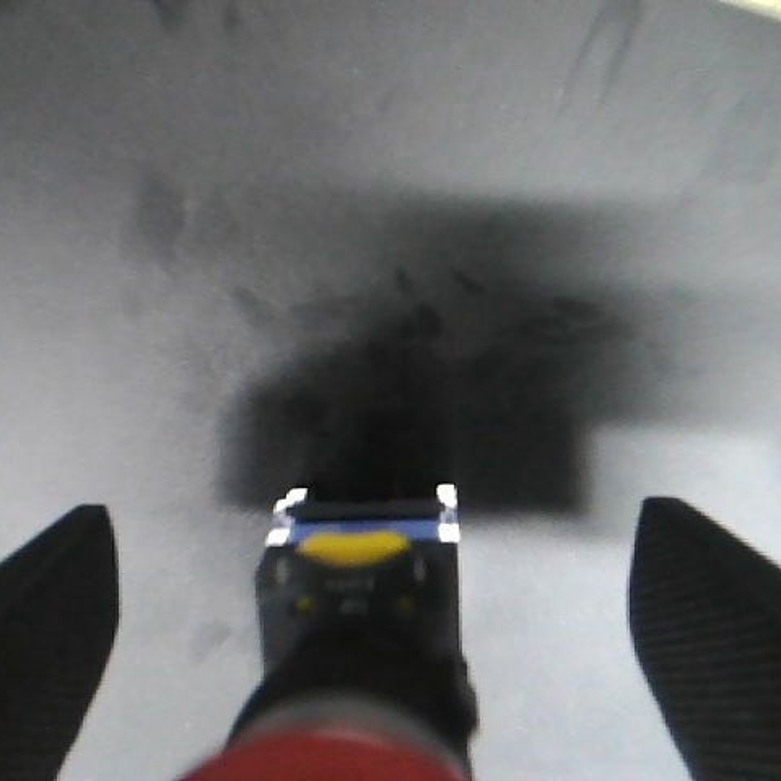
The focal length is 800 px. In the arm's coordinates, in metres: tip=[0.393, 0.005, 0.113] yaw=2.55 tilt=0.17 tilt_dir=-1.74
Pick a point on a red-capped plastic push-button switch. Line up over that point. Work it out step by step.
Red-capped plastic push-button switch: at (357, 667)
Where the gripper would land: (379, 556)
Error right in the image ≈ -0.002 m
Error up in the image ≈ -0.008 m
Image right, in the arm's axes = (cos(yaw), sin(yaw)) = (cos(2.55), sin(2.55)) = (-0.830, 0.558)
Image up, in the arm's axes = (-sin(yaw), cos(yaw)) = (-0.558, -0.830)
Move = error right * image right + error up * image up = -0.002 * (-0.830, 0.558) + (-0.008) * (-0.558, -0.830) = (0.006, 0.006) m
Goal = tip + move = (0.393, 0.005) + (0.006, 0.006) = (0.399, 0.011) m
Length of the move = sqrt(0.006^2 + 0.006^2) = 0.008 m
Lined up before the move (within 0.02 m)? 0.008 < 0.02, so yes
